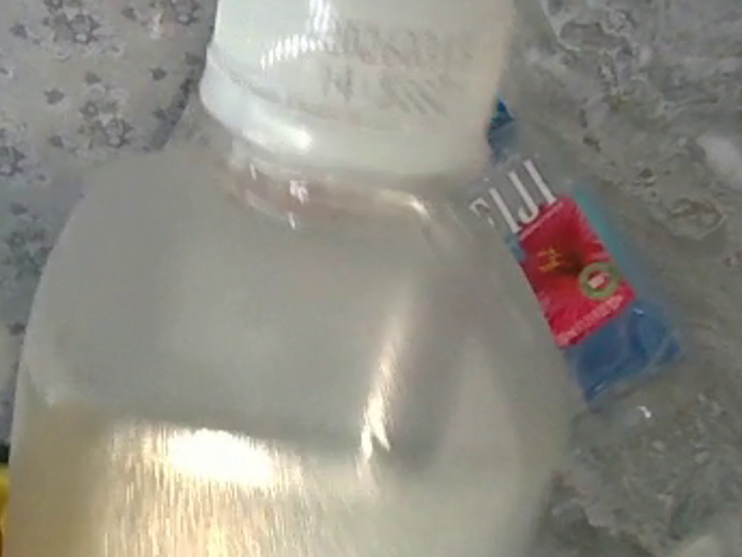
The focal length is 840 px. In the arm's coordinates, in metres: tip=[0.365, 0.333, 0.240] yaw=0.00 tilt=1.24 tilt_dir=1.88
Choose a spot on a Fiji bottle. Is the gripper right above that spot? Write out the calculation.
Fiji bottle: at (588, 289)
Going straight down, the gripper lands: below the picture
Gap right in the picture: about -0.041 m
Gap up in the picture: about 0.116 m
Picture right, in the arm's axes = (cos(yaw), sin(yaw)) = (cos(0.00), sin(0.00)) = (1.000, 0.000)
Picture up, in the arm's axes = (-sin(yaw), cos(yaw)) = (0.000, 1.000)
Move = gap right * picture right + gap up * picture up = -0.041 * (1.000, 0.000) + 0.116 * (0.000, 1.000) = (-0.041, 0.116) m
Target = tip + move = (0.365, 0.333) + (-0.041, 0.116) = (0.324, 0.449) m
Distance to move = sqrt((-0.041)^2 + 0.116^2) = 0.123 m
Lined up (within 0.02 m)? 0.123 >= 0.02, so no
